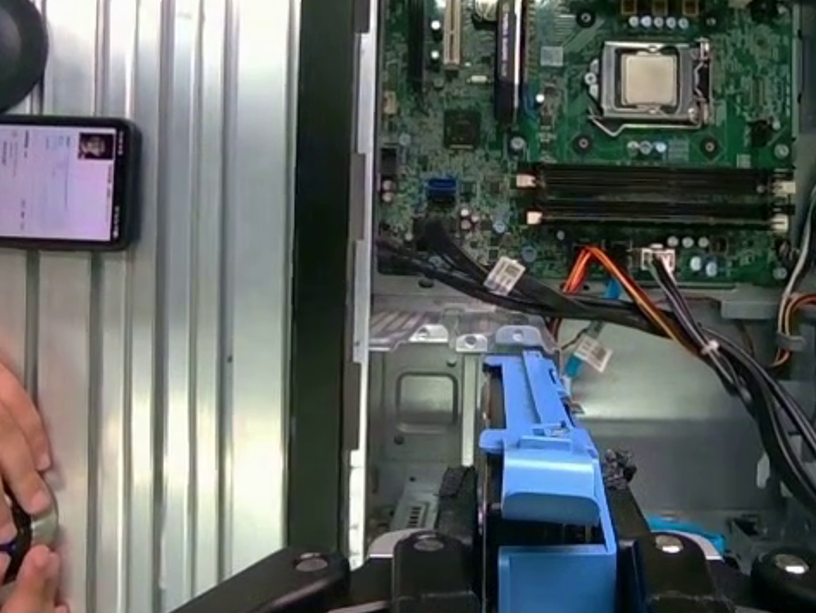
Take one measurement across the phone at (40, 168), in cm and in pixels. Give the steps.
True size ≈ 7.9 cm
Opposite edges: (38, 249), (42, 116)
Size in the image = √((42 − 38)² + (249 − 116)²) = 133 px
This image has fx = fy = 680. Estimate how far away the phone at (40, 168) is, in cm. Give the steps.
Distance = focal length × true size ÷ size in the image = 680 × 7.9 ÷ 133 = 40.4 cm
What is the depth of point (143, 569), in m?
0.411
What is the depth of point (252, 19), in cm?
41.6
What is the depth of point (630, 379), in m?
0.416
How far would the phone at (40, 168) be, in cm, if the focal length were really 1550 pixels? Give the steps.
Distance = focal length × true size ÷ size in the image = 1550 × 7.9 ÷ 133 = 92.1 cm
